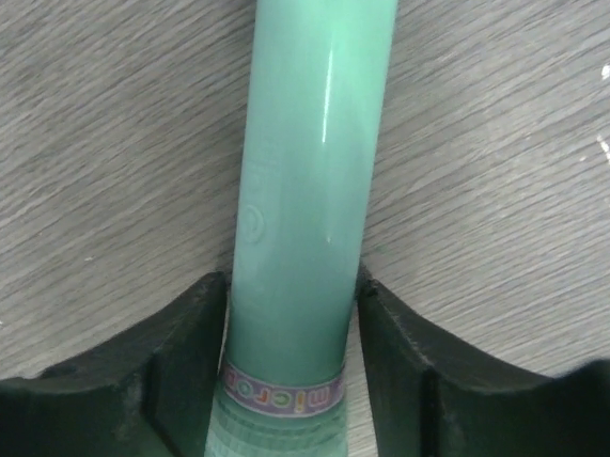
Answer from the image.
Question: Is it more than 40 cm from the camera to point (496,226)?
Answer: No

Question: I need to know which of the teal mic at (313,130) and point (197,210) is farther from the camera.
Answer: Point (197,210)

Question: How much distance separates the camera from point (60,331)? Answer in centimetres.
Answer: Around 16.0 cm

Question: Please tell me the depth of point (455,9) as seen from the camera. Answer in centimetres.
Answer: Around 12.3 cm

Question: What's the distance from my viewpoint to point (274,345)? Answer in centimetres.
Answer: Around 12.4 cm

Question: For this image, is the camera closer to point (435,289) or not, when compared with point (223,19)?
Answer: No

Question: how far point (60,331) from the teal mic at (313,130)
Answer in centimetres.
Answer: Around 11.7 cm

